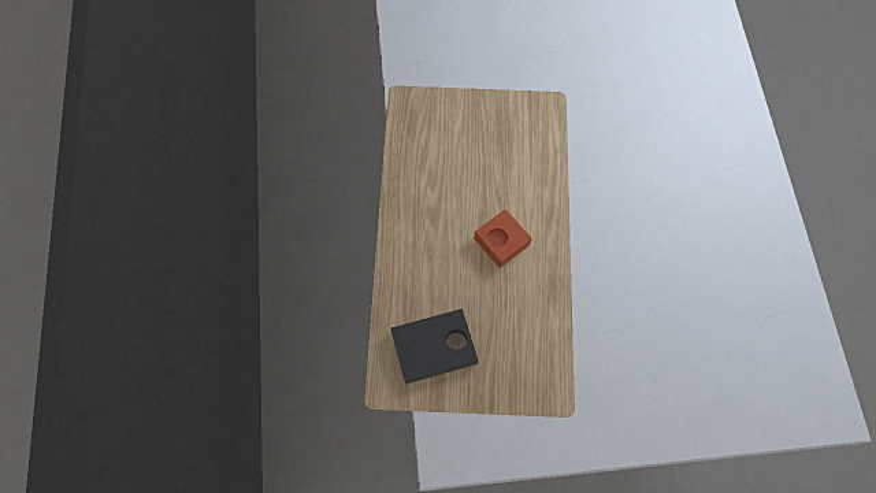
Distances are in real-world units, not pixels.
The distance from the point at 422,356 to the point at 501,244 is 21.1 centimetres.
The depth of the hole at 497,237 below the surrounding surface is 0.9 centimetres.
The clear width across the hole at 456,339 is 3.1 centimetres.
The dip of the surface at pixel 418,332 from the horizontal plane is 0°.
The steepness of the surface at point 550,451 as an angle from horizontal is 0°.
